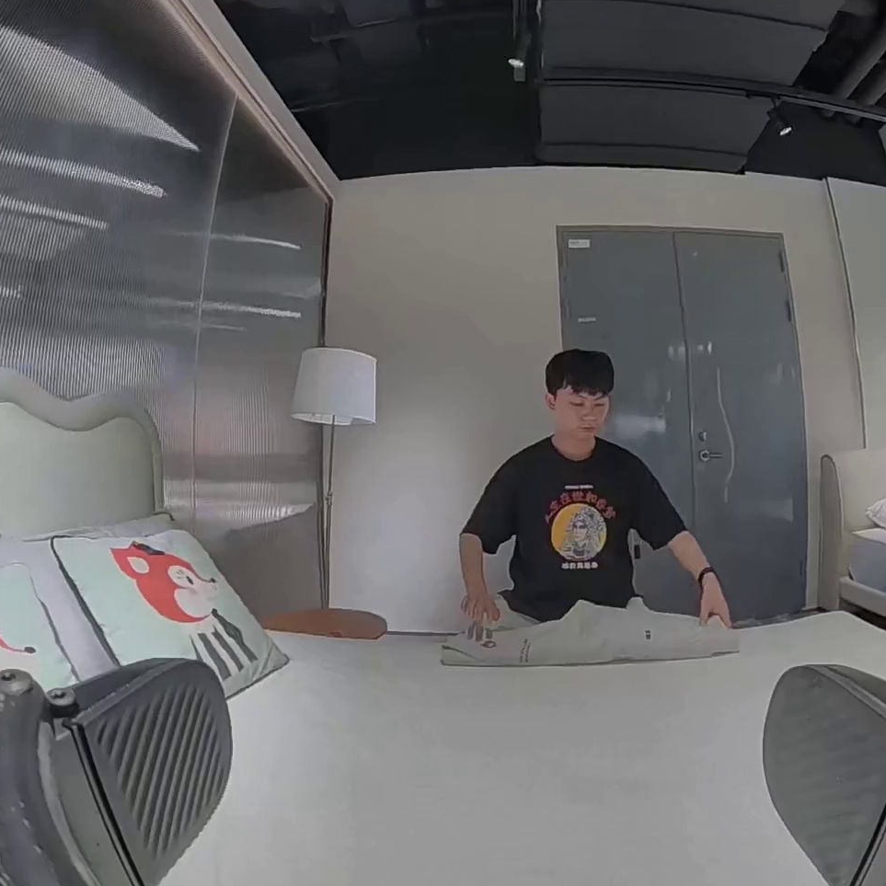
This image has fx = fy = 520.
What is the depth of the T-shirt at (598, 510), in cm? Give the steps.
Physical span: about 50.5 cm
Endpoints: (509, 568), (653, 476)
Span in the image = sqrt((653 - 509)^2 + (568 - 476)^2) = 171 px
Distance from the camera = focal length * physical span / span in the image = 520 * 50.5 / 171 = 153.6 cm
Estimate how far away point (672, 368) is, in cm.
285.4
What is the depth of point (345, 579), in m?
2.745
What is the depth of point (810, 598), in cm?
270.8
